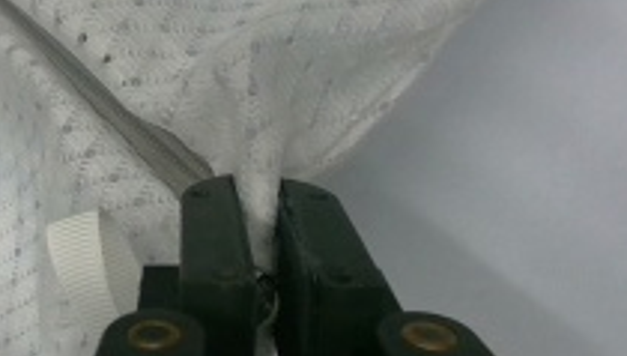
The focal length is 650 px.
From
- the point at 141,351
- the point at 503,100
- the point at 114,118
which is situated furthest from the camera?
the point at 503,100

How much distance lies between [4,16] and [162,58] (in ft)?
0.17

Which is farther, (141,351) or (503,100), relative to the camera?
(503,100)

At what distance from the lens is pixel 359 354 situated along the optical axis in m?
0.08

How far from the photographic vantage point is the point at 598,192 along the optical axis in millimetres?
162

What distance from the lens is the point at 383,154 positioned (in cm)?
16.0

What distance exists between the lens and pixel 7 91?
6.04 inches

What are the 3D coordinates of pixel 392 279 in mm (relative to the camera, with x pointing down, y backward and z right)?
(23, -154, 17)

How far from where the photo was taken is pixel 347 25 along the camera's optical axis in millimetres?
111

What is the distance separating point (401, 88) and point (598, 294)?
2.70 inches

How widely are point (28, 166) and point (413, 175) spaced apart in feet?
0.31

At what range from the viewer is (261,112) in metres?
0.11

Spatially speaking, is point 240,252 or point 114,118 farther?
point 114,118

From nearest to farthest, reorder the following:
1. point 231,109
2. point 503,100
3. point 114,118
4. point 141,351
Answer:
point 141,351
point 231,109
point 114,118
point 503,100

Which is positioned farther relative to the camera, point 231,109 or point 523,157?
point 523,157

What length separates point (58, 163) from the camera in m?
0.14

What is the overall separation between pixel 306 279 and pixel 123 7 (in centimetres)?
8.0

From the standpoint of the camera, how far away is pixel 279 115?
0.371 feet

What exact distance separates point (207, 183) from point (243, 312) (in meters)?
0.03

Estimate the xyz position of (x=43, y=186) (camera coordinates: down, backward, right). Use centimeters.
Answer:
(0.2, -15.2, -6.7)

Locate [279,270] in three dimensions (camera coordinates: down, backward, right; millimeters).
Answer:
(13, -94, -5)

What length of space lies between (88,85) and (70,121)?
0.01 m

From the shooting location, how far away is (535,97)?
16.5 centimetres
